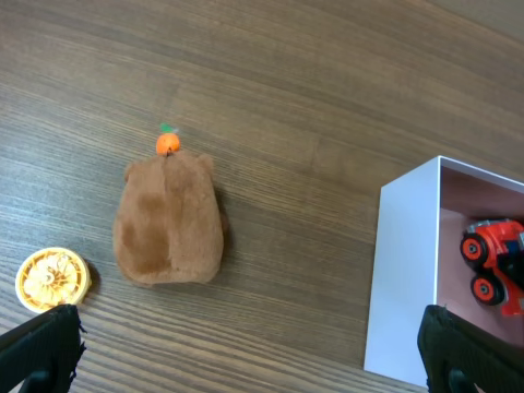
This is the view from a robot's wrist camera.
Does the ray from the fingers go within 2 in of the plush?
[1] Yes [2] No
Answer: 2
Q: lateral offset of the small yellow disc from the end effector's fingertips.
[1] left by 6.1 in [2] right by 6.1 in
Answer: 1
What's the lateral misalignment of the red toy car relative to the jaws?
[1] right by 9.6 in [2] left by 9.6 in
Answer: 1
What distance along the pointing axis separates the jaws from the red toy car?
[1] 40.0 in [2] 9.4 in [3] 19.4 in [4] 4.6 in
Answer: 2
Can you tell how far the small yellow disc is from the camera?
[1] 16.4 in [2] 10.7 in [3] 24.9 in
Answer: 2
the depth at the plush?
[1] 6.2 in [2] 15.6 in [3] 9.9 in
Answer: 3
